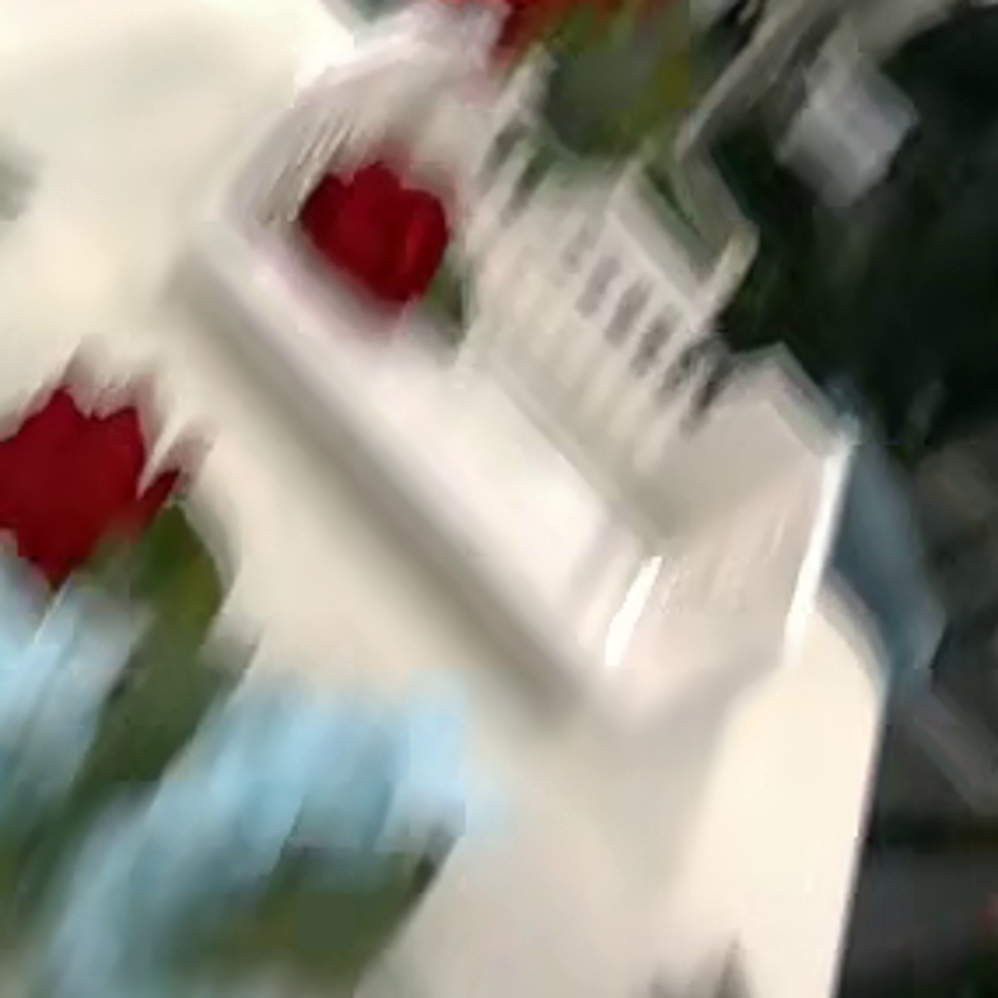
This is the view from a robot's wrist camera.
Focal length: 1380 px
The red rose near (390, 243) is approximately 8.1 cm in width.
